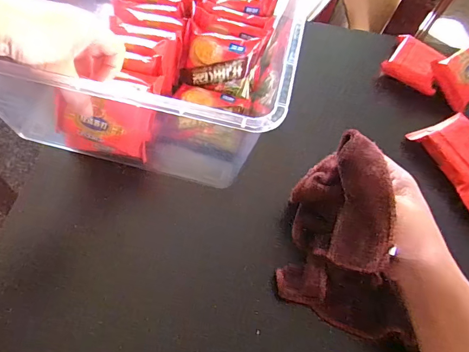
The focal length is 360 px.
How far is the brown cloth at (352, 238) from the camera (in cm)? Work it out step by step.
Edge pixels: (347, 130), (376, 340)
Physical span ≈ 18.2 cm
Apparent span = √((376 − 347)² + (340 − 130)²) = 212 px
Distance = focal length × physical span / apparent span = 360 × 18.2 / 212 = 30.9 cm
